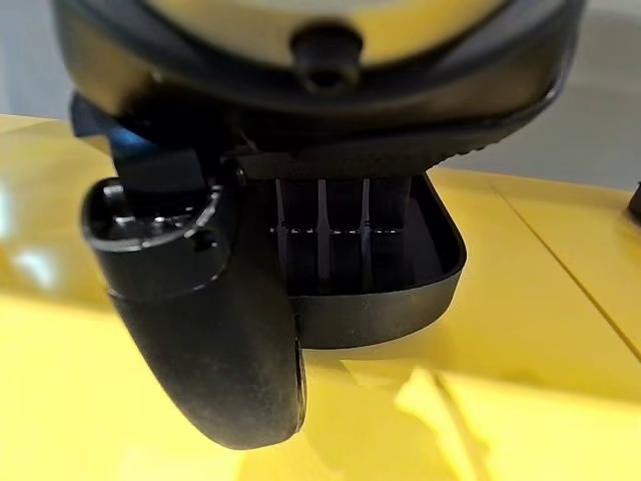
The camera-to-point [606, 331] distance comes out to 0.171 meters.
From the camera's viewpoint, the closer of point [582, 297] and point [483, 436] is point [483, 436].
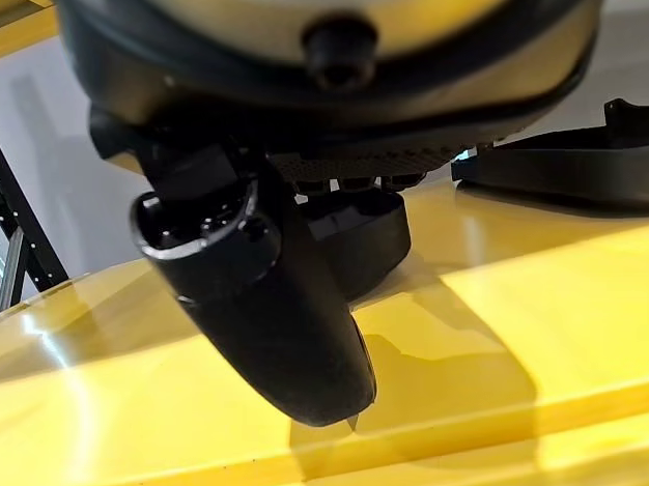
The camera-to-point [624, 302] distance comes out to 0.119 meters.
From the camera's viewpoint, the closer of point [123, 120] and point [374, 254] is point [123, 120].
